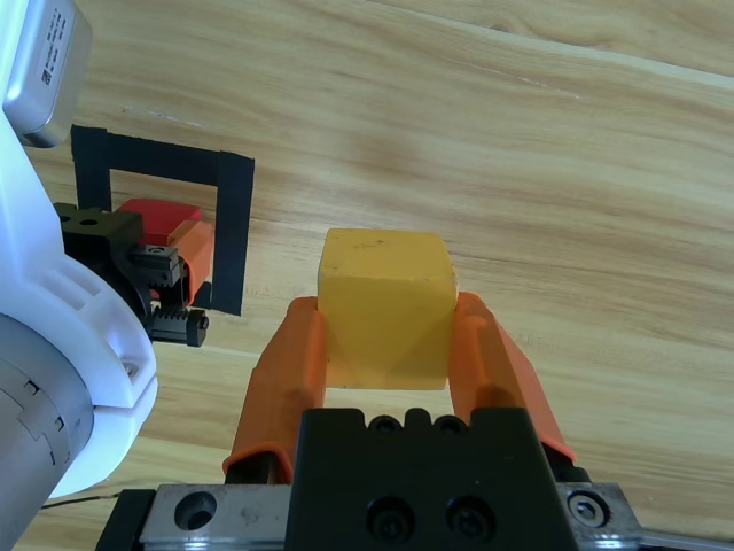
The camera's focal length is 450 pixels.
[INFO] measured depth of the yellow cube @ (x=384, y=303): 5in.
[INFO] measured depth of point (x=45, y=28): 4in.
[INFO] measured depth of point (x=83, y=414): 5in.
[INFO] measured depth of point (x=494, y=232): 11in.
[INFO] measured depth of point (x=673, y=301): 11in.
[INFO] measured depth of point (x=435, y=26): 9in.
